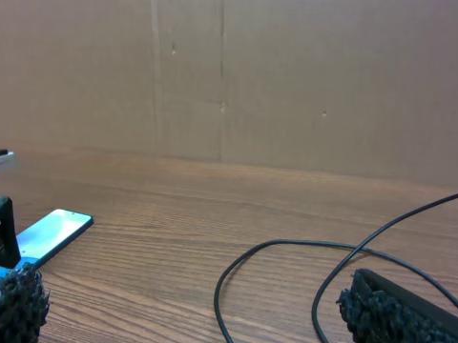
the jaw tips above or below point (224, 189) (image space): below
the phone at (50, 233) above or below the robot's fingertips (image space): above
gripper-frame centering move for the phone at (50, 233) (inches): left 8, down 7
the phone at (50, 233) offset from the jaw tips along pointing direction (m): 0.28
